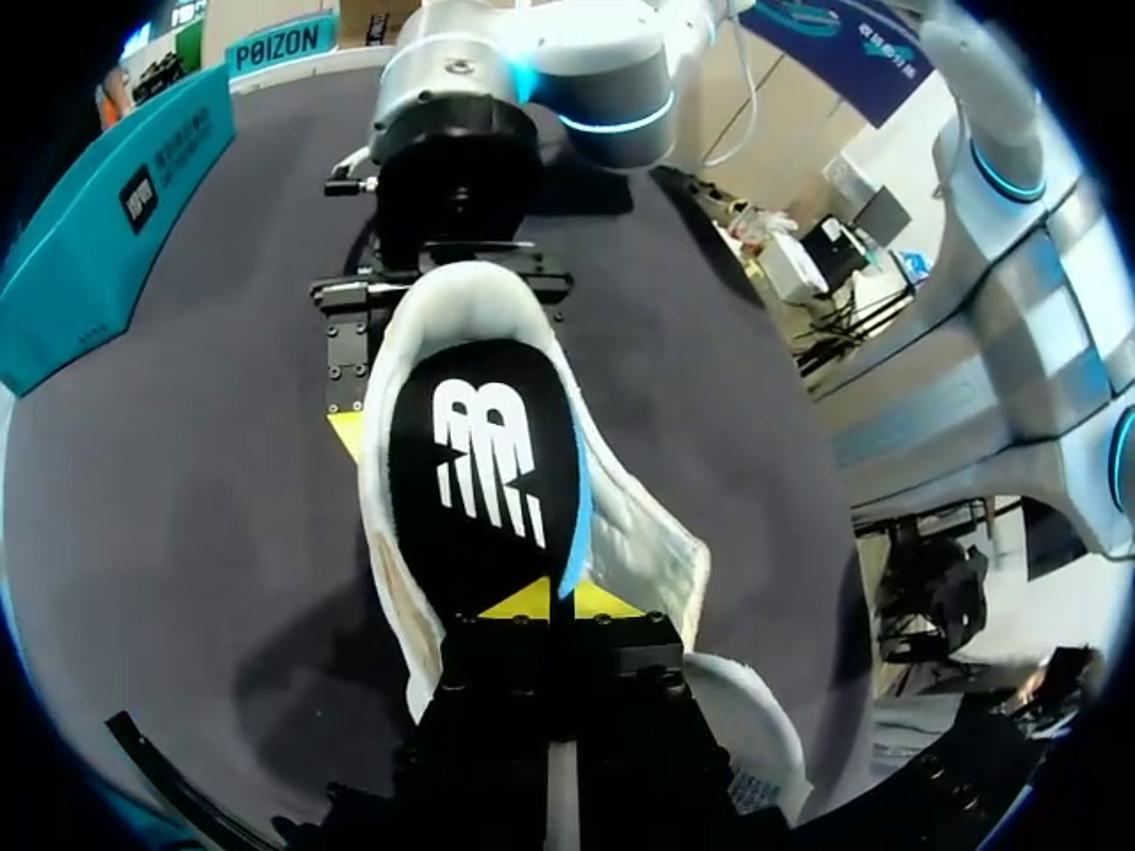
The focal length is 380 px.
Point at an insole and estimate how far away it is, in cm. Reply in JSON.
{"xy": [490, 491], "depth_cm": 10.5}
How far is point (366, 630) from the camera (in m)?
0.153
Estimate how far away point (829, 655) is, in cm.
23.3
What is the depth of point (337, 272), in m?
0.216
